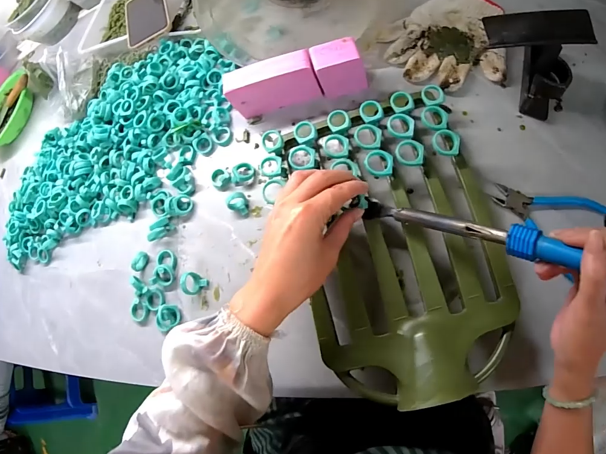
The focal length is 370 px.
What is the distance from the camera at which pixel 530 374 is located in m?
0.32

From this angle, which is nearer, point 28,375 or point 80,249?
point 80,249

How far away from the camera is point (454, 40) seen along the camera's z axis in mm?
422

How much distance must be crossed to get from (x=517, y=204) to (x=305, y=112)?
27.9 centimetres

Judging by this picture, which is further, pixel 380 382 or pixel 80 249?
pixel 80 249

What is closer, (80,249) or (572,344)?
(572,344)

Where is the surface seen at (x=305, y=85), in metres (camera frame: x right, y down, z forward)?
(0.003, -0.171, 0.428)

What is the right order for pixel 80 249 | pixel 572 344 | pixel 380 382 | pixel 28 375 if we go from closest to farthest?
pixel 572 344 → pixel 380 382 → pixel 80 249 → pixel 28 375

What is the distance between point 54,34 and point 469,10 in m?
0.89

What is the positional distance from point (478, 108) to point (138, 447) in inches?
20.25

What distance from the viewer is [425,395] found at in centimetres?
28.5

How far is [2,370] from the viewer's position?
2.543ft

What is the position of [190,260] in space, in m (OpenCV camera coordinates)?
(-0.143, 0.040, 0.457)

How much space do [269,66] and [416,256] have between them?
10.77 inches

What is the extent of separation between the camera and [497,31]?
0.36m

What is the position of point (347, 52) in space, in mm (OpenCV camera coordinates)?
(48, -199, 386)

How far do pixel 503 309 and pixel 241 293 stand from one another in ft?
0.80

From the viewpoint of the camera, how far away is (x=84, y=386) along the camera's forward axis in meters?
1.28

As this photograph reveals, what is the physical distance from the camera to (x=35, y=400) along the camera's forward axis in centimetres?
129.6

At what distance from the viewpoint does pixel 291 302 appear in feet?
0.99

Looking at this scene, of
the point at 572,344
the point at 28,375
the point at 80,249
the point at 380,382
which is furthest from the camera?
the point at 28,375

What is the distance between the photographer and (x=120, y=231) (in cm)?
50.1

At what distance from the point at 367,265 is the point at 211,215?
0.21m
